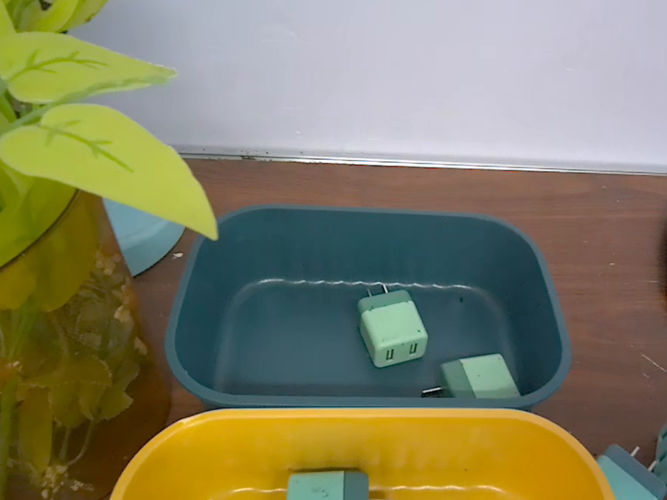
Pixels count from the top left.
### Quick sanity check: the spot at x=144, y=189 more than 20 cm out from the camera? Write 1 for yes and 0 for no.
0

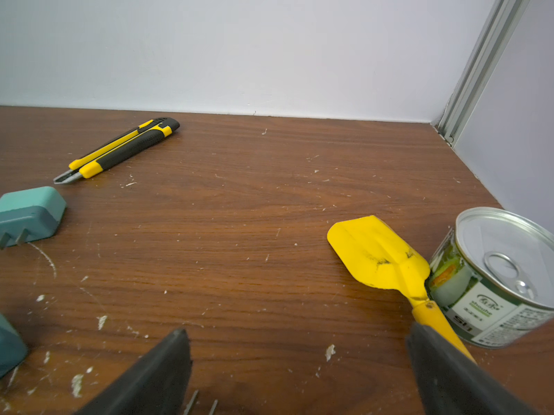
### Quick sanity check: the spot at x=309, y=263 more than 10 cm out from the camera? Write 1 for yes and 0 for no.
1

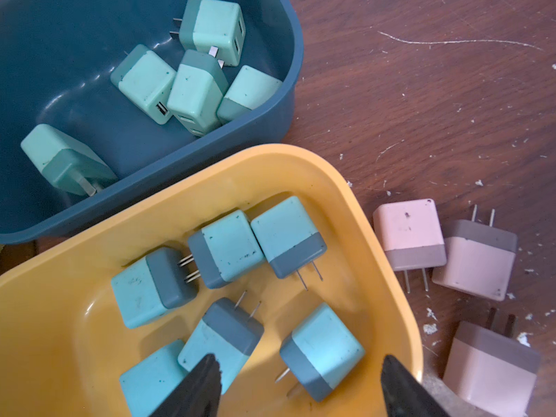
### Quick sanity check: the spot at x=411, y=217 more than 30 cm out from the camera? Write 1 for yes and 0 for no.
0

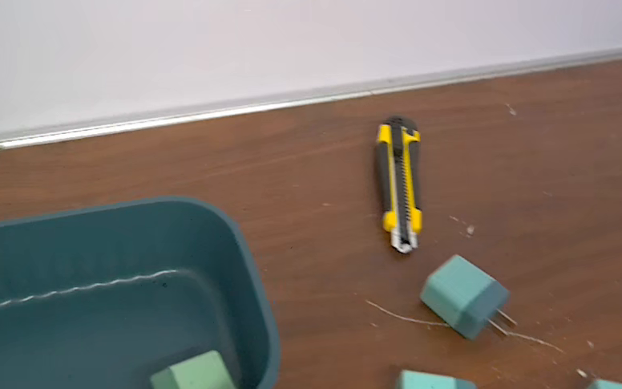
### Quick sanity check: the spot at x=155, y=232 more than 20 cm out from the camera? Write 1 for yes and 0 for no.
1

